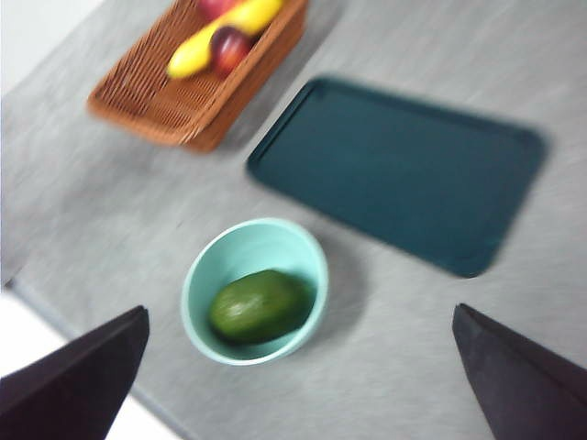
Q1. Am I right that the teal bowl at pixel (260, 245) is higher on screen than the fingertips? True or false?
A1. true

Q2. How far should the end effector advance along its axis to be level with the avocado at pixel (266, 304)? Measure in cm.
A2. 17.3 centimetres

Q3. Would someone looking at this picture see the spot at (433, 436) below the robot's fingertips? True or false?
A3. true

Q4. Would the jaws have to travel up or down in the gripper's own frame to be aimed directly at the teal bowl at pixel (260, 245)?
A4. down

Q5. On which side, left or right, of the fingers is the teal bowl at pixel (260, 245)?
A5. left

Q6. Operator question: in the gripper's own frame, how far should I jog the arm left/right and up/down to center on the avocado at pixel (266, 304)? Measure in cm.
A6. left: 2.7 centimetres, then down: 10.7 centimetres

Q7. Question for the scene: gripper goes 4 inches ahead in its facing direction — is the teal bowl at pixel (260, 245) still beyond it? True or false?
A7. true

